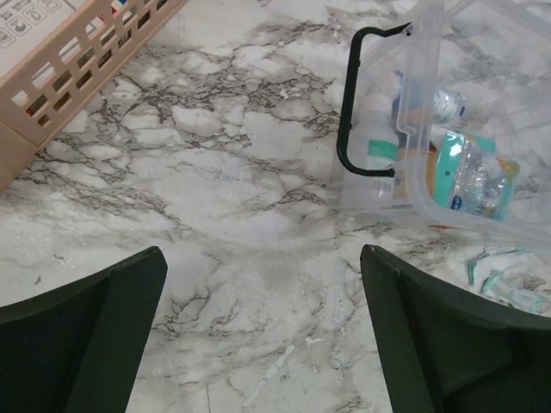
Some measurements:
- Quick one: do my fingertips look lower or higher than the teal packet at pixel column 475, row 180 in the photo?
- Lower
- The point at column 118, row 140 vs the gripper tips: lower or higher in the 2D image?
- Higher
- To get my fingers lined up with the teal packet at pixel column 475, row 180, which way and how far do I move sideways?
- Right: 198 millimeters
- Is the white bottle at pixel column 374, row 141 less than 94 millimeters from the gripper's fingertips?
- No
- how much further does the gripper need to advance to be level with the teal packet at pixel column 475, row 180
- ~147 millimeters
